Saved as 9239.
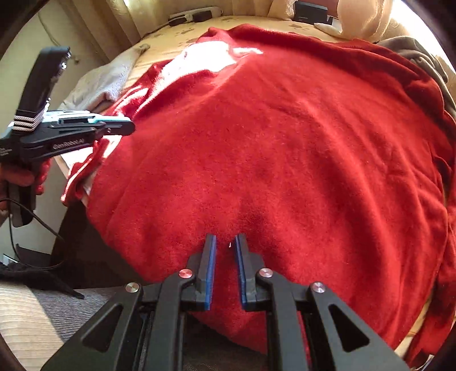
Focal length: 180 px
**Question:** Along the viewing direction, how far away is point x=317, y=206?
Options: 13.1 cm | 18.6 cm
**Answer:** 13.1 cm

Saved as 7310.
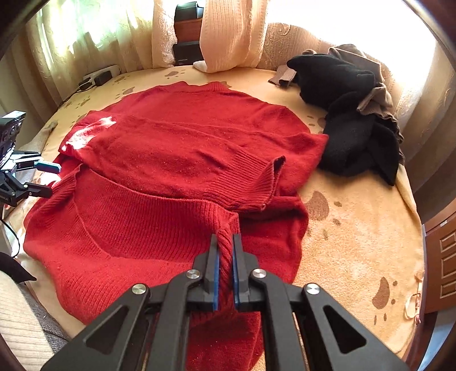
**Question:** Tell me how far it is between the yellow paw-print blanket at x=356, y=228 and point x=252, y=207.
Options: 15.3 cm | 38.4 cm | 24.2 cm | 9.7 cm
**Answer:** 15.3 cm

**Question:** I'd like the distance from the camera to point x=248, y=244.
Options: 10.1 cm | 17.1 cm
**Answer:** 17.1 cm

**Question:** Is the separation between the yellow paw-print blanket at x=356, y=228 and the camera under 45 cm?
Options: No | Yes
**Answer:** Yes

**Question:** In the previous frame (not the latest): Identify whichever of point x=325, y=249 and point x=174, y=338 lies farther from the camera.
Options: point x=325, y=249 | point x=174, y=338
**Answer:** point x=325, y=249

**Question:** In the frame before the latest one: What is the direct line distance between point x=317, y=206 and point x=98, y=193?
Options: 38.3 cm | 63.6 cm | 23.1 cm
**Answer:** 23.1 cm

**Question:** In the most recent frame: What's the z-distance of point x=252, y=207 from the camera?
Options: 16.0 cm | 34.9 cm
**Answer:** 16.0 cm

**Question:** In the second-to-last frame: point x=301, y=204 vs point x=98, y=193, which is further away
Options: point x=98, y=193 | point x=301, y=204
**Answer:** point x=98, y=193

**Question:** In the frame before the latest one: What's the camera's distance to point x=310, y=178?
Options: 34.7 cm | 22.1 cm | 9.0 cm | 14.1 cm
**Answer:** 14.1 cm

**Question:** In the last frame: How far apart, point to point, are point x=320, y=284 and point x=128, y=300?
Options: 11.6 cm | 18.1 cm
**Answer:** 18.1 cm

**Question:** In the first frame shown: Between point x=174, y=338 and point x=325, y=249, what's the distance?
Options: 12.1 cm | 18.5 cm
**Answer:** 12.1 cm

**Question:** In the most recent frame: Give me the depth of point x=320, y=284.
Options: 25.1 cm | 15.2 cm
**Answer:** 15.2 cm

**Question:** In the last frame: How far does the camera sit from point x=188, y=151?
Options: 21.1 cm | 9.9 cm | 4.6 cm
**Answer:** 21.1 cm

